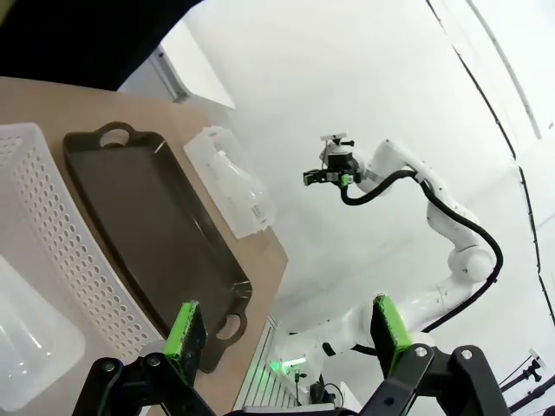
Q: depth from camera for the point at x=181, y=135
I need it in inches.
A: 29.8 in
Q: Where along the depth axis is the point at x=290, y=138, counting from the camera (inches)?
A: 57.5 in
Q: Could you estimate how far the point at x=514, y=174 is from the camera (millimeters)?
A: 1351 mm
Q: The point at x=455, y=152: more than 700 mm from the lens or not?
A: yes
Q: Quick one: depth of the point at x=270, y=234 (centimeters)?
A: 100.0 cm
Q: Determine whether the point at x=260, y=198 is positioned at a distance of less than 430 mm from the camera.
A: no
